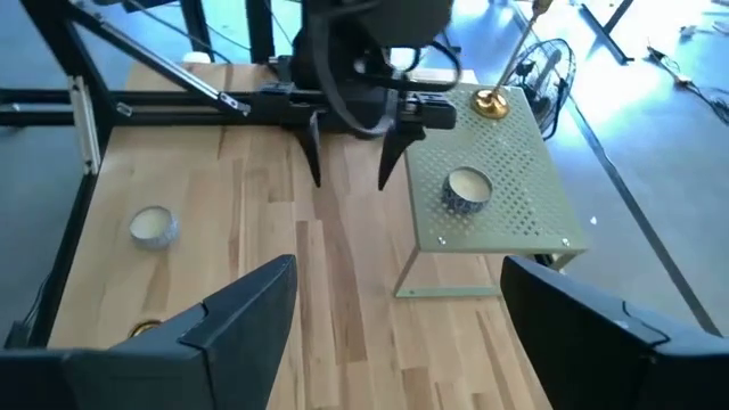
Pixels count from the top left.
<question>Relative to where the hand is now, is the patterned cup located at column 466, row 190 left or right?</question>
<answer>right</answer>
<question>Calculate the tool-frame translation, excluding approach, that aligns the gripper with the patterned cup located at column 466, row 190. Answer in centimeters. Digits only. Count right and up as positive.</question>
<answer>11.0, -9.2</answer>
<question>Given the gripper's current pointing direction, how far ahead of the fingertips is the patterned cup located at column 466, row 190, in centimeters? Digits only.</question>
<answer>35.4</answer>
